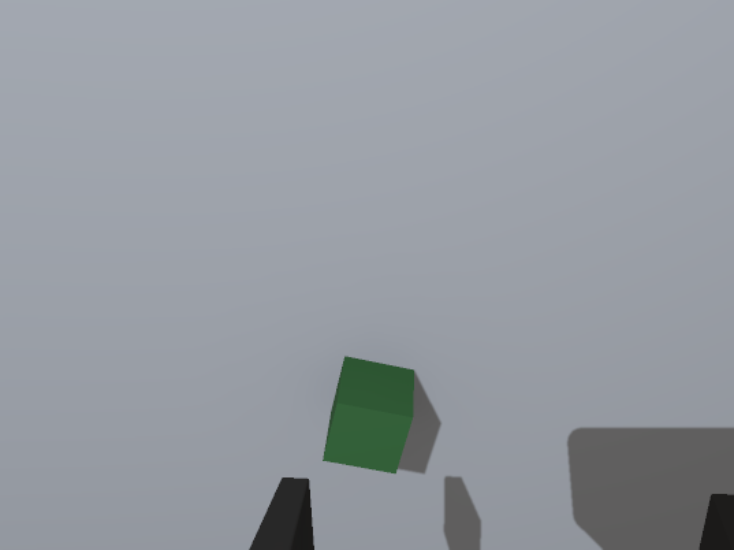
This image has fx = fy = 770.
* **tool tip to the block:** 7.1cm
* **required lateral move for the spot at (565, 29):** right
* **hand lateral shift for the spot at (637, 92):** 3.3cm to the right
